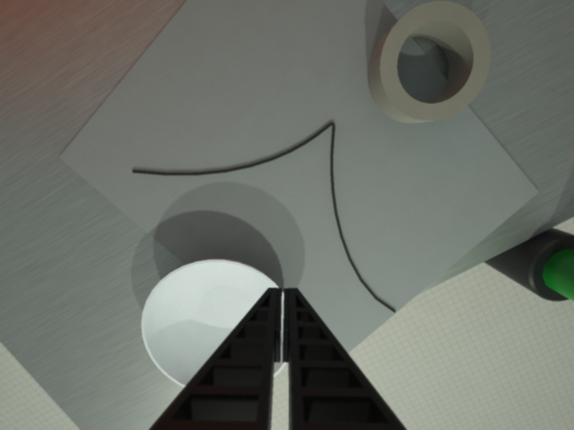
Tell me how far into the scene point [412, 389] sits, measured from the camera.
136.6 centimeters from the camera.
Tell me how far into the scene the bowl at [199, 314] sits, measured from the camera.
42.1 centimeters from the camera.
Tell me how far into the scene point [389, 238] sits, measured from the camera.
40.3 centimeters from the camera.
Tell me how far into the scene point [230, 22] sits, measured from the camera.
34.3 centimeters from the camera.
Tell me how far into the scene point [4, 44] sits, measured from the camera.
34.8 centimeters from the camera.
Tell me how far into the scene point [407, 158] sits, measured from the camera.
37.9 centimeters from the camera.
